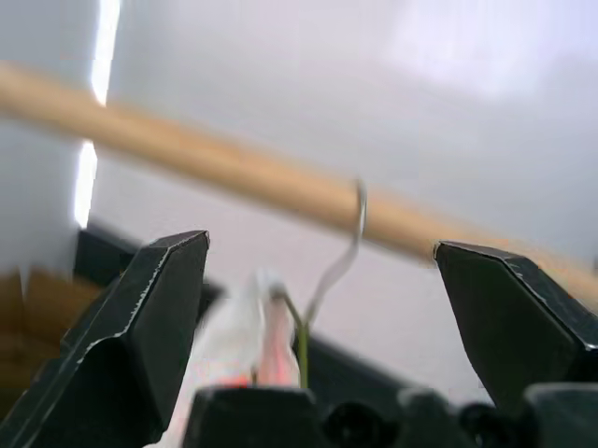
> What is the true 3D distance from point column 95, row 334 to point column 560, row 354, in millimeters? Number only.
77
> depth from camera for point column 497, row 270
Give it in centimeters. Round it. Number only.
8
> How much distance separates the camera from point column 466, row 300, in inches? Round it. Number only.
4
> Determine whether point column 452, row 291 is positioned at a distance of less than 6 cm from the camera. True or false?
false
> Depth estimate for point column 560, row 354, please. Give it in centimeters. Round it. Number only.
6
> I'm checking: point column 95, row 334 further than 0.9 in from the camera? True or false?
true
